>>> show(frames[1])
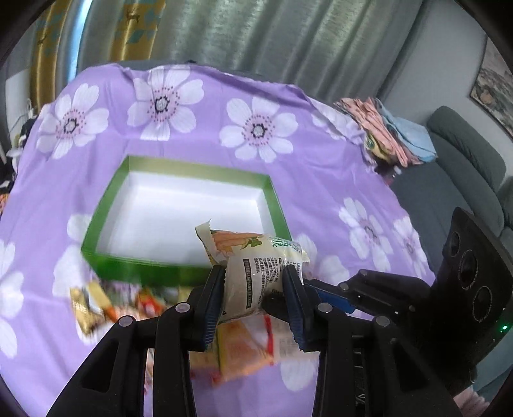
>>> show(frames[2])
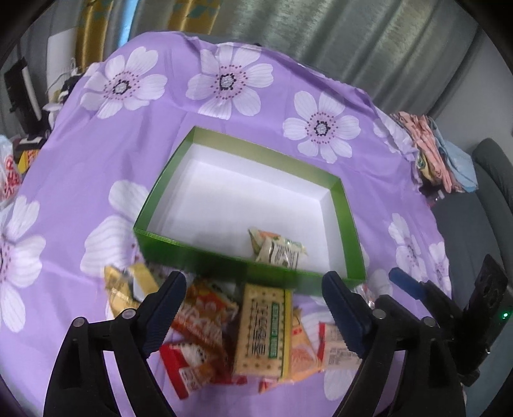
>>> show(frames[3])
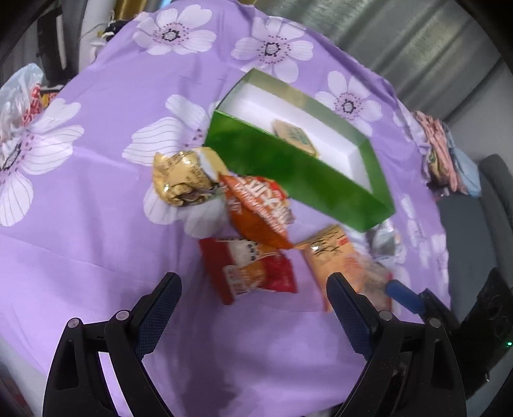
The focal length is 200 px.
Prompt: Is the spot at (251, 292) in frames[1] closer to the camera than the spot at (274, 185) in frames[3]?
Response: Yes.

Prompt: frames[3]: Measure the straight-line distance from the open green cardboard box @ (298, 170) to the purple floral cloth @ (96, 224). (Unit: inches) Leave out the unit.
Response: 8

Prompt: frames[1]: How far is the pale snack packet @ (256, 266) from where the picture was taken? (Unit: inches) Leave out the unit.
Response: 4

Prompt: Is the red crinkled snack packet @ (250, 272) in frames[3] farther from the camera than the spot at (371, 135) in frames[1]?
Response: No.

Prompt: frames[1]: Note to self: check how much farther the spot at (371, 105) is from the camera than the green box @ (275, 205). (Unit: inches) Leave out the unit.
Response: 11

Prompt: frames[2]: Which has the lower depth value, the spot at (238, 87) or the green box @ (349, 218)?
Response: green box @ (349, 218)

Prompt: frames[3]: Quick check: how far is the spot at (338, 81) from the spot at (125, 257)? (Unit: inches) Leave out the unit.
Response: 26

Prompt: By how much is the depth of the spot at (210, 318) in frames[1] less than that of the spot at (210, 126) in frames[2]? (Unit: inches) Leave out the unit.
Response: 13

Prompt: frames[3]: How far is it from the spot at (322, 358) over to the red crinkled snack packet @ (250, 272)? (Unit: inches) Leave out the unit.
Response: 5

